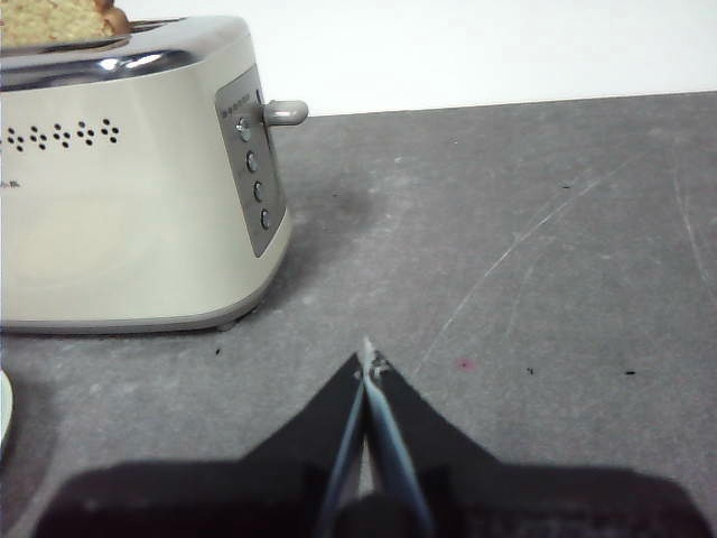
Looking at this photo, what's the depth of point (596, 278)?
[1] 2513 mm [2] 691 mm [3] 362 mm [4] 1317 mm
3
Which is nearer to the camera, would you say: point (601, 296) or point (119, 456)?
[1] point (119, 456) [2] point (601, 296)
1
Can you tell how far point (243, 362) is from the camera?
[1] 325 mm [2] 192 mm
1
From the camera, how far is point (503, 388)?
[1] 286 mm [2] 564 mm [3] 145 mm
1
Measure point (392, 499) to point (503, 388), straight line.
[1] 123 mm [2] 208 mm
2
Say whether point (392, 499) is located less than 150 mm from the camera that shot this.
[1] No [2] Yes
2
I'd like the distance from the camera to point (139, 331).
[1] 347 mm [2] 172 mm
1
